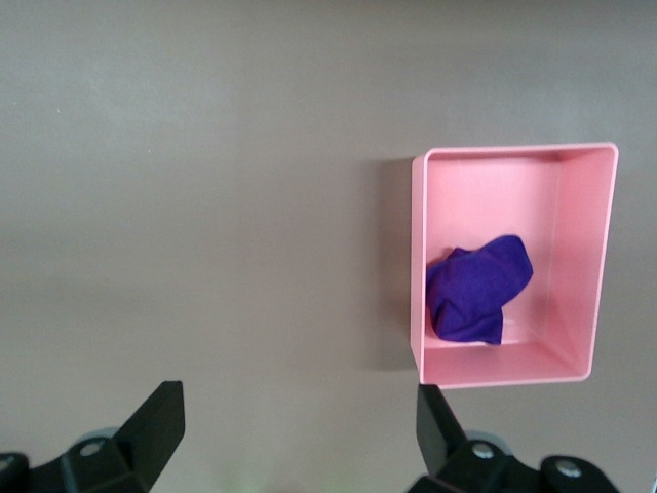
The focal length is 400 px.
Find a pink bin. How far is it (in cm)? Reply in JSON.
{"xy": [579, 257], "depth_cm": 55.3}
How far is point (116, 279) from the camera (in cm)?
59.1
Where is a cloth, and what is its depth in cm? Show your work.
Location: (477, 288)
Opposite edges: (479, 249), (479, 341)
Size in pixels = 341 - 249 = 92 px
Physical size ~ 14.4 cm
Distance from the camera = focal length * physical size / size in pixels = 400 * 14.4 / 92 = 62.6 cm
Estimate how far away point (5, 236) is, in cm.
57.1
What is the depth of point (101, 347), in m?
0.615
